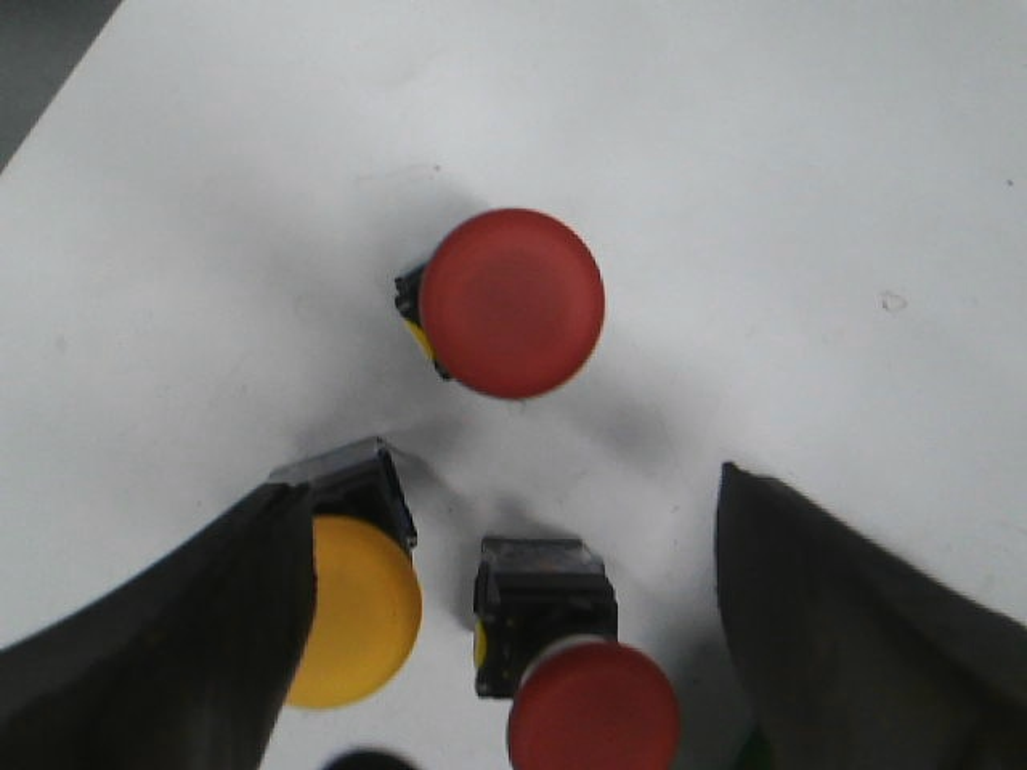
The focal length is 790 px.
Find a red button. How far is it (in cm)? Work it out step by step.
Position in the image: (511, 287)
Endpoints: (471, 220), (554, 387)
Size in pixels = √((554 − 471)² + (387 − 220)²) = 186 px
Real size ≈ 3.9 cm
Depth = focal length × real size ÷ size in pixels = 790 × 3.9 ÷ 186 = 16.6 cm
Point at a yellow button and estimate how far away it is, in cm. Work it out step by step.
Position in the image: (365, 626)
Endpoints: (347, 703), (373, 527)
Size in pixels = √((373 − 347)² + (703 − 527)²) = 178 px
Real size ≈ 3.6 cm
Depth = focal length × real size ÷ size in pixels = 790 × 3.6 ÷ 178 = 16.0 cm
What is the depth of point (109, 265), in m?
0.21
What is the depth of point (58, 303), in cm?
21.2
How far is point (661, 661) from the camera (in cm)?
25.4
